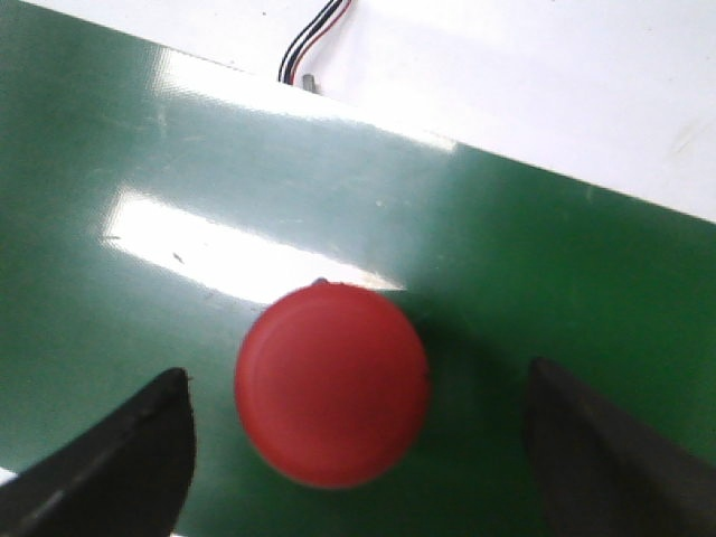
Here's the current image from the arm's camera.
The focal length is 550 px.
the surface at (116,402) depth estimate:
0.18 m
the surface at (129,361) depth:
0.18 m
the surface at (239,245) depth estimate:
0.18 m
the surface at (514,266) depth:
0.18 m
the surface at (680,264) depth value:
0.18 m
